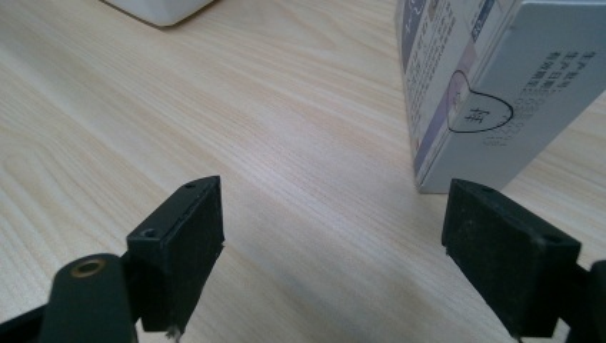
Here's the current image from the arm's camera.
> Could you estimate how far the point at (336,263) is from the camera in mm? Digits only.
124
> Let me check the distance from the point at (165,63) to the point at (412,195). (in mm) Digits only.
168
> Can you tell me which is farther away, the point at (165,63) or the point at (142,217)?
point at (165,63)
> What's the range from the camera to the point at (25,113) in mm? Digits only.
179
